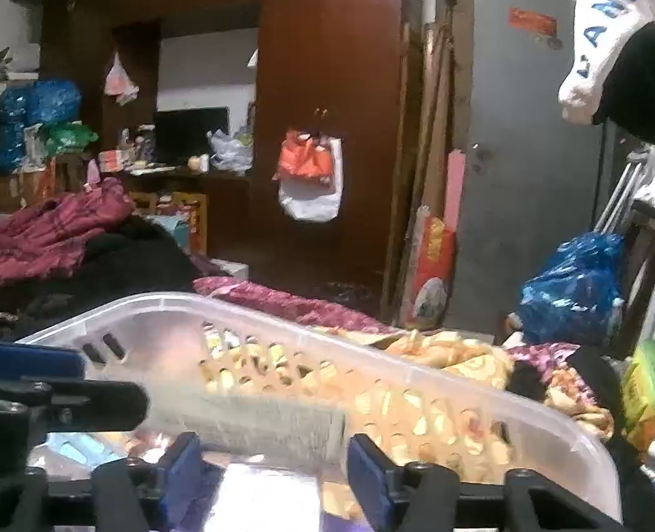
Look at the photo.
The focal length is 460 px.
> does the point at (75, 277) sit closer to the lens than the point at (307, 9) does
yes
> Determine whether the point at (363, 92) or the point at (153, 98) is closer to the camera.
point at (363, 92)
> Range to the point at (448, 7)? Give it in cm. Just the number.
232
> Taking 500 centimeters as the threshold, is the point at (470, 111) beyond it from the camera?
no
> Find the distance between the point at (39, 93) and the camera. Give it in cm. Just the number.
243
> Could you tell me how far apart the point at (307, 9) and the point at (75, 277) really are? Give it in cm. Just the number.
181
